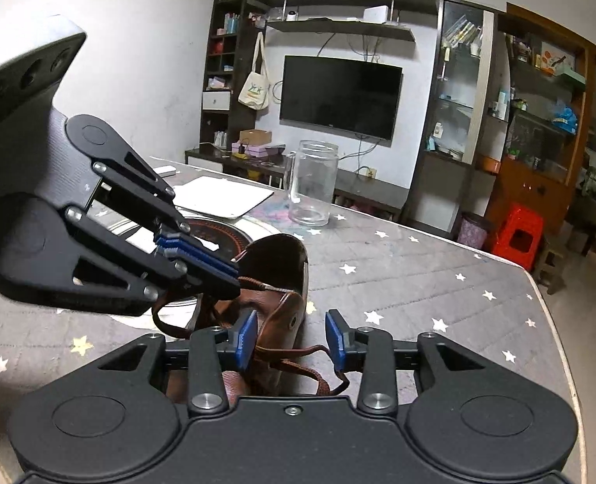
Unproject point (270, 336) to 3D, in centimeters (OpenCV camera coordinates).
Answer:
(-1.7, 5.9, 17.6)

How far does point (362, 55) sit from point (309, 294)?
2343 mm

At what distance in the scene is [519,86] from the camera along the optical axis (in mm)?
1537

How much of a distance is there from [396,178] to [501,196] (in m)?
0.898

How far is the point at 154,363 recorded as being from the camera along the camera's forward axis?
76 millimetres

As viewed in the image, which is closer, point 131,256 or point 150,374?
point 150,374

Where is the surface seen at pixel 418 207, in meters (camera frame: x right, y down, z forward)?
(0.980, -0.279, 2.221)

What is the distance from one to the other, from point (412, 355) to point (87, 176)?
6.53 inches

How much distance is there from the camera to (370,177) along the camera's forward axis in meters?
2.367

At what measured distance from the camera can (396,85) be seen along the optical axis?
194.9 centimetres

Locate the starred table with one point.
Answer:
(430, 274)

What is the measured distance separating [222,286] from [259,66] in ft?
8.998

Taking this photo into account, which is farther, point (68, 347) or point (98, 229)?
point (68, 347)

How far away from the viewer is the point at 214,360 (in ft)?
0.258

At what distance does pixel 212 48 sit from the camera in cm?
220.2

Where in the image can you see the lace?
[254,285]

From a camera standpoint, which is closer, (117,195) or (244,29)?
(117,195)

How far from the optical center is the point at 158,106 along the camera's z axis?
6.764 feet

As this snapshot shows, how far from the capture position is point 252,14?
1983 mm
